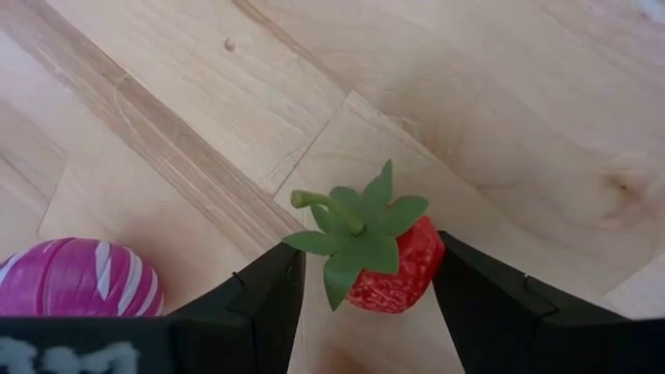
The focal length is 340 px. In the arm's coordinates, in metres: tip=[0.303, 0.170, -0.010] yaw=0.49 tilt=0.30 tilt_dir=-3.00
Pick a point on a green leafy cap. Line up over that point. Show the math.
Green leafy cap: at (357, 224)
Where the gripper would land: (366, 246)
Error right in the picture ≈ 0.002 m
Error up in the picture ≈ 0.016 m
Picture right, in the arm's axes = (cos(yaw), sin(yaw)) = (cos(0.49), sin(0.49)) = (0.882, 0.471)
Picture up, in the arm's axes = (-sin(yaw), cos(yaw)) = (-0.471, 0.882)
Move = error right * picture right + error up * picture up = 0.002 * (0.882, 0.471) + 0.016 * (-0.471, 0.882) = (-0.006, 0.015) m
Target = tip + move = (0.303, 0.170) + (-0.006, 0.015) = (0.297, 0.185) m
Length of the move = sqrt((-0.006)^2 + 0.015^2) = 0.016 m
Already lined up (within 0.02 m)? 0.016 < 0.02, so yes
